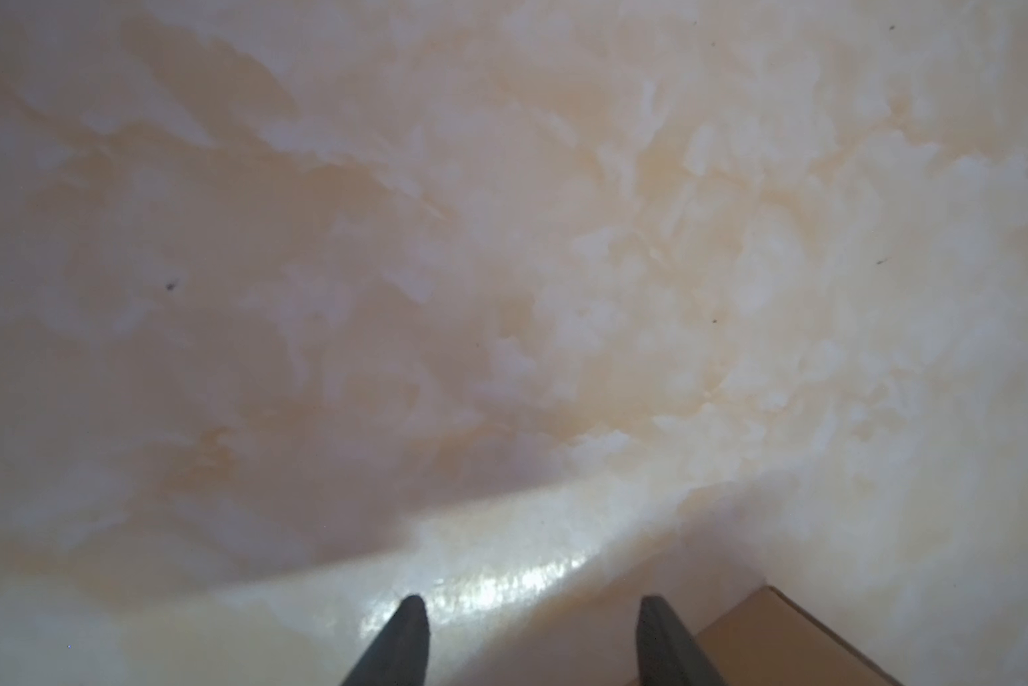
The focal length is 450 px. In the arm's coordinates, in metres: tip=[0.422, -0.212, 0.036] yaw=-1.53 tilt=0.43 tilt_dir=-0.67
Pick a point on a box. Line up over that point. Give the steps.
Box: at (809, 680)
Going straight down, the gripper lands at: (498, 555)
Error right in the picture ~ 0.076 m
Error up in the picture ~ -0.030 m
Picture right, in the arm's axes = (cos(yaw), sin(yaw)) = (cos(-1.53), sin(-1.53)) = (0.041, -0.999)
Picture up, in the arm's axes = (-sin(yaw), cos(yaw)) = (0.999, 0.041)
Move = error right * picture right + error up * picture up = 0.076 * (0.041, -0.999) + (-0.030) * (0.999, 0.041) = (-0.027, -0.077) m
Target = tip + move = (0.422, -0.212) + (-0.027, -0.077) = (0.395, -0.289) m
Length of the move = sqrt((-0.027)**2 + (-0.077)**2) = 0.082 m
Lined up already (within 0.02 m)? 0.082 >= 0.02, so no
